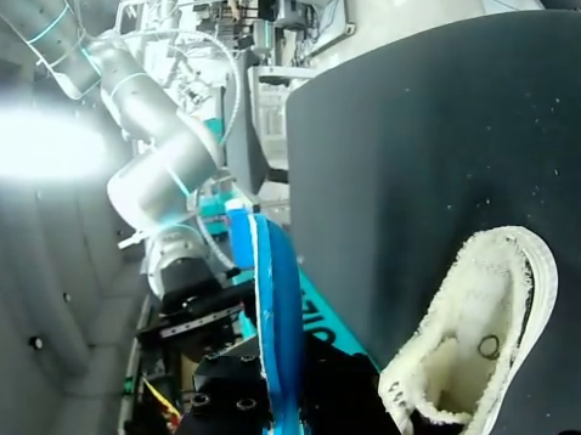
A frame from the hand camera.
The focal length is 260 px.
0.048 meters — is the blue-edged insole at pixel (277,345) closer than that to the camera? No.
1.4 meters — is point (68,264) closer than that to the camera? No.
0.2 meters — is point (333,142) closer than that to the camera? No.
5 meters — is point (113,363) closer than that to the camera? Yes.
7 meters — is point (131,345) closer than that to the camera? Yes.
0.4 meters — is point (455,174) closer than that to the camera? Yes.
